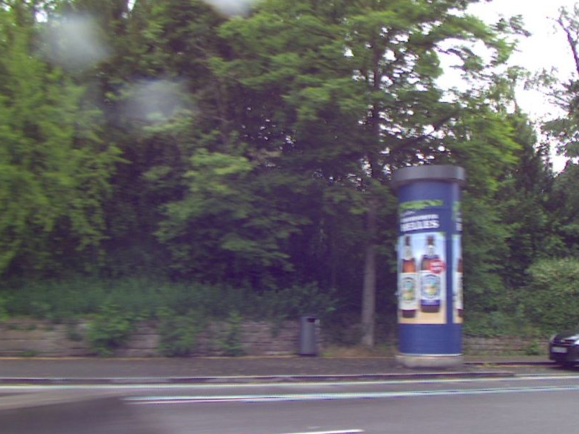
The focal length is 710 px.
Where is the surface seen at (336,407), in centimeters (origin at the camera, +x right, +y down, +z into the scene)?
(63, 244, 922)

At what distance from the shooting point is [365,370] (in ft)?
44.6

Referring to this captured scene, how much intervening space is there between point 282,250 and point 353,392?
771 cm

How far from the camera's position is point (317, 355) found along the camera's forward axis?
52.5 ft

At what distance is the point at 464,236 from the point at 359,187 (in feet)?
11.2

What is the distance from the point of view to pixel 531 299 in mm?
20776

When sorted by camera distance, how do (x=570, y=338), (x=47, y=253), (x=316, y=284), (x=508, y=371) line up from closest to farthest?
(x=508, y=371) < (x=570, y=338) < (x=47, y=253) < (x=316, y=284)

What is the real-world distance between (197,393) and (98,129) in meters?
9.42

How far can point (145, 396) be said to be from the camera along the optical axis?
9.99 metres

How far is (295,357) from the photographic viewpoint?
52.4 feet

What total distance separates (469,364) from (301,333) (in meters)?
4.38

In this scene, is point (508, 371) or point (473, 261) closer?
point (508, 371)

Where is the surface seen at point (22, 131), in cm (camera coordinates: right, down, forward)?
(-595, -182, 1600)

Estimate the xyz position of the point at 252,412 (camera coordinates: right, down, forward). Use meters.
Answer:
(-0.46, 2.35, 8.66)

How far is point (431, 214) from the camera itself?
15072mm

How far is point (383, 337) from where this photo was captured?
19.3m

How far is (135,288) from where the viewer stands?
56.5 ft

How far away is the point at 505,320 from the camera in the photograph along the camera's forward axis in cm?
2101

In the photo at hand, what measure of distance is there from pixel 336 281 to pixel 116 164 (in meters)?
7.30

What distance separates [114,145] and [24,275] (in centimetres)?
376

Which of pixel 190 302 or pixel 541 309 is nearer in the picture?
pixel 190 302

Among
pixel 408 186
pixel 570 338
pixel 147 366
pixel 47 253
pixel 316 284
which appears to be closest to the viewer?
pixel 147 366

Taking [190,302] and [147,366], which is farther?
[190,302]
